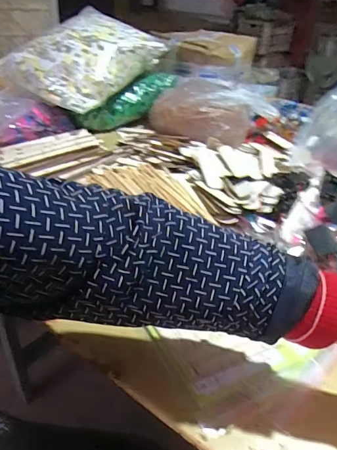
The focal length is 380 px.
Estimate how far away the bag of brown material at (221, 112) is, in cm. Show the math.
Opposite edges: (156, 99), (276, 118)
Physical size: about 31.5 cm
Size in pixels = sqrt((276 - 156)^2 + (118 - 99)^2) = 121 px
Depth = focal length * physical size / size in pixels = 380 * 31.5 / 121 = 98.9 cm
